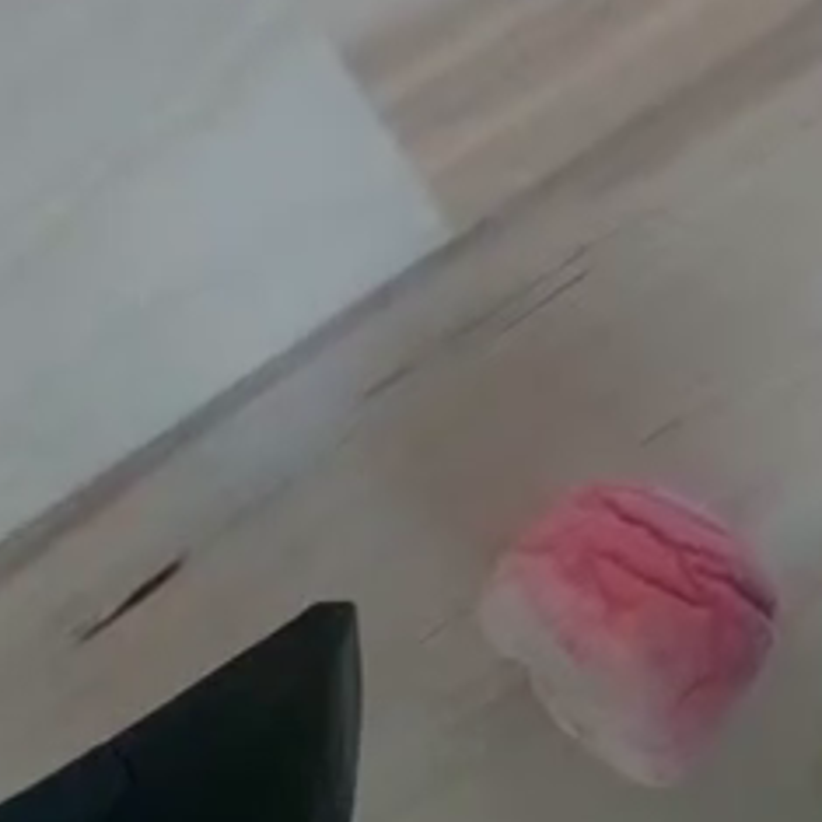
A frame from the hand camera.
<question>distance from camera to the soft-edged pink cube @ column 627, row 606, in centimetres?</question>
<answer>Depth: 11.0 centimetres.</answer>
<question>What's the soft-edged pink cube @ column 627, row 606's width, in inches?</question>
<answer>I'd say 1.1 inches.</answer>
